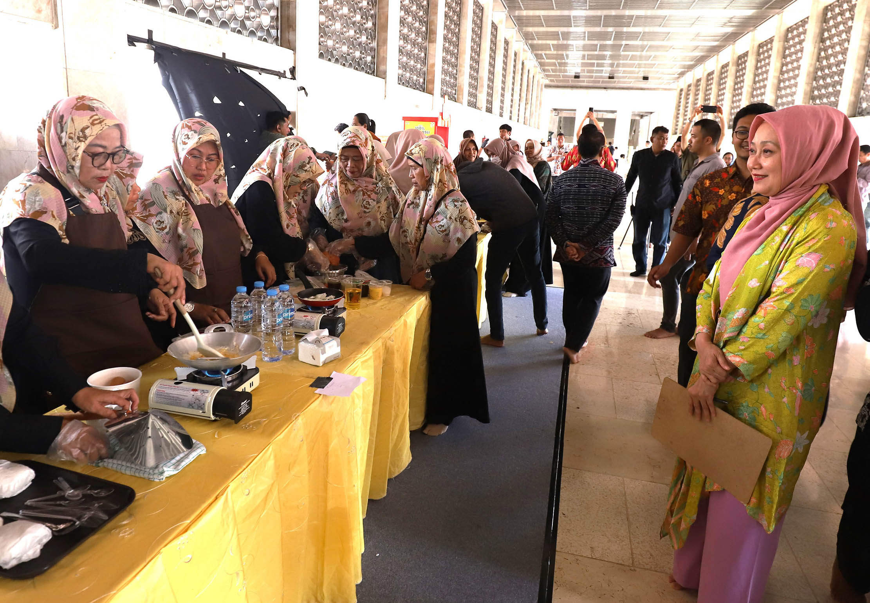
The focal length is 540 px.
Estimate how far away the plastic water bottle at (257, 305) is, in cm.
187.5
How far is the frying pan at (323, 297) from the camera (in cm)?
210.0
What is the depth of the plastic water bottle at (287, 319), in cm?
187.6
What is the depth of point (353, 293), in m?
2.281
